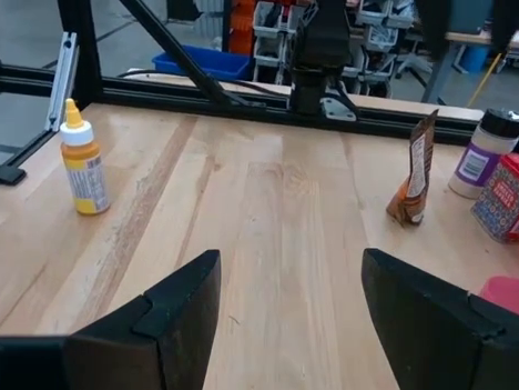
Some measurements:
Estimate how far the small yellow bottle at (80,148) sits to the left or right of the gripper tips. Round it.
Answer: Best guess: 17 centimetres to the left.
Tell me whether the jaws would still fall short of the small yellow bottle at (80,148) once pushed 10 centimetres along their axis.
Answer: yes
